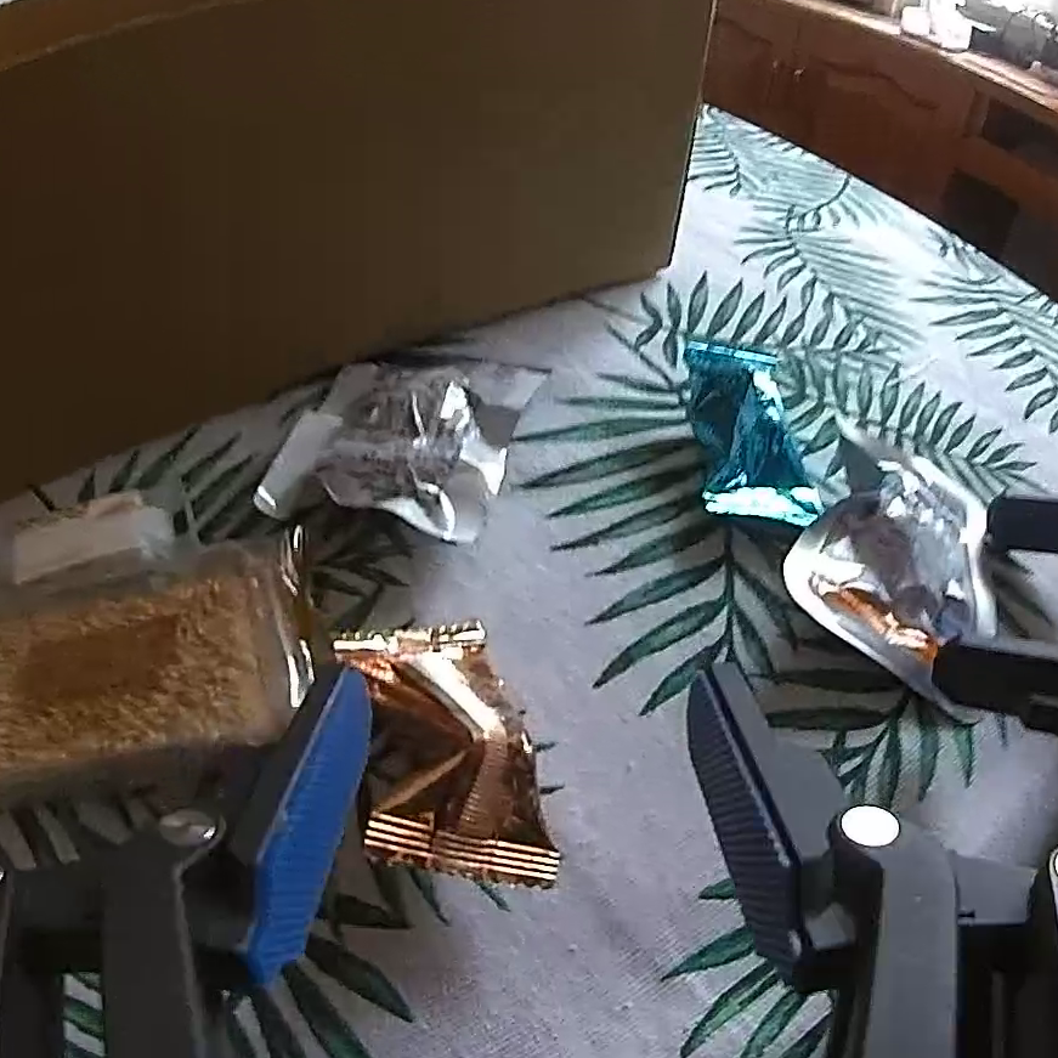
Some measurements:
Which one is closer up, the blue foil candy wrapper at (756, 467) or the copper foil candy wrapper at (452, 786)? the copper foil candy wrapper
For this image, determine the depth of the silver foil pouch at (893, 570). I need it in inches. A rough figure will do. 7 in
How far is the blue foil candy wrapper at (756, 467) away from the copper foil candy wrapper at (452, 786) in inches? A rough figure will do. 5 in
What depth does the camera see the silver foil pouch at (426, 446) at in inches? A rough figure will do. 7 in
